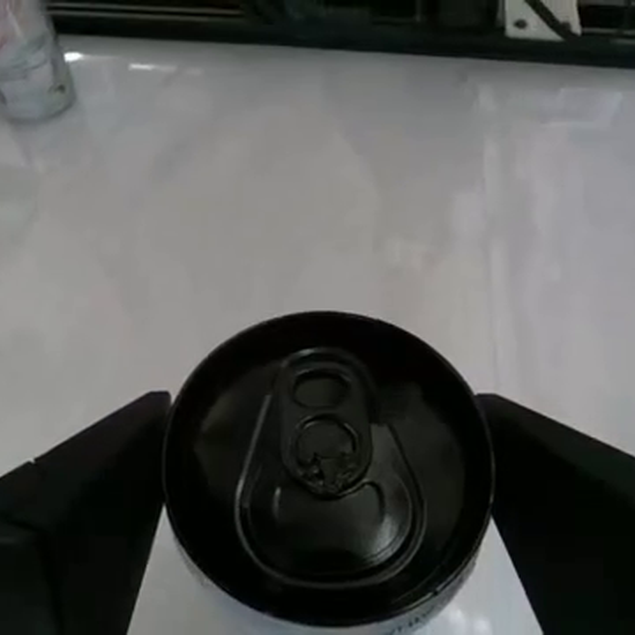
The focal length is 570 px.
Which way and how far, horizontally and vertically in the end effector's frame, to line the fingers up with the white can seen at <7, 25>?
left 7.4in; up 4.2in
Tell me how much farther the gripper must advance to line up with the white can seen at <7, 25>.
12.9in
